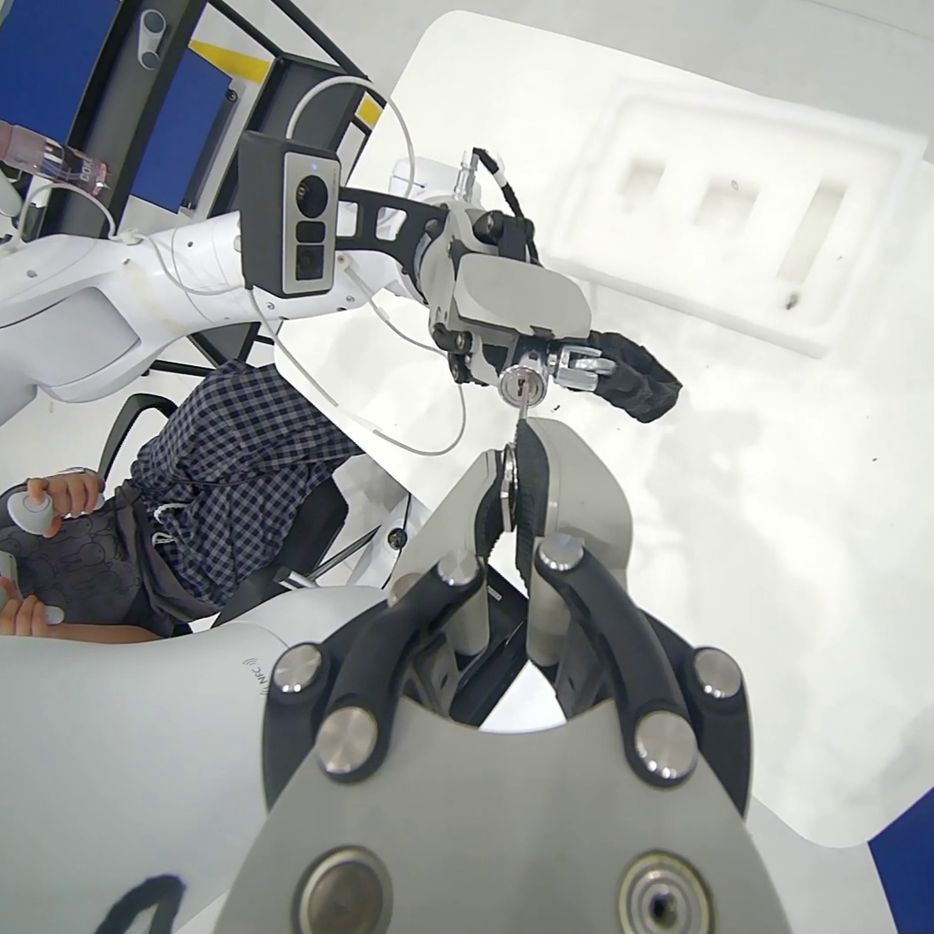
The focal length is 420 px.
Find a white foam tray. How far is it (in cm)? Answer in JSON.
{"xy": [867, 175], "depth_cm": 36.0}
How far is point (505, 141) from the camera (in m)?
0.53
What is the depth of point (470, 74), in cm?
54.9
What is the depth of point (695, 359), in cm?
45.1
